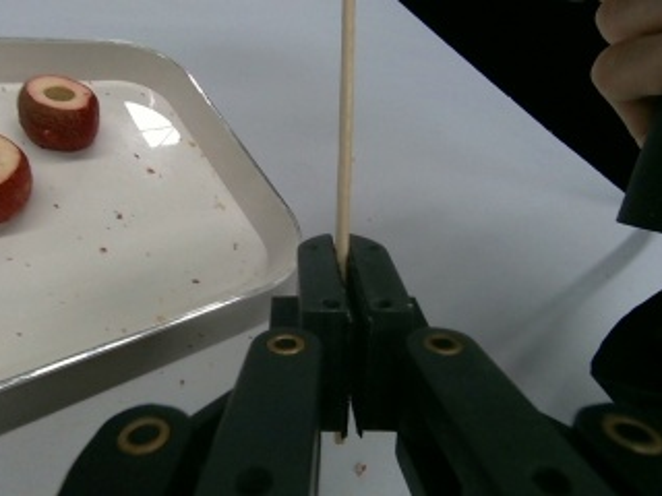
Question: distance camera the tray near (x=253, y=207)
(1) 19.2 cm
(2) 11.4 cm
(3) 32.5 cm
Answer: 1

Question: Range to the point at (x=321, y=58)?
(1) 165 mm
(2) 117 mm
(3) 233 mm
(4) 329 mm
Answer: 4

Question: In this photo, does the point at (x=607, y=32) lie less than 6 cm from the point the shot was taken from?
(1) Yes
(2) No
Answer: 2

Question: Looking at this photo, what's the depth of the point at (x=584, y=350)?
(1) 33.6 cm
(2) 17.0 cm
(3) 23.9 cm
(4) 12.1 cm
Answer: 3

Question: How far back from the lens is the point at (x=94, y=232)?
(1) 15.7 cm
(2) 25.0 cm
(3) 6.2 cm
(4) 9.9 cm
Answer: 1

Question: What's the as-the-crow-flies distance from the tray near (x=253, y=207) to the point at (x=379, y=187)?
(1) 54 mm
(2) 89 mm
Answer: 2

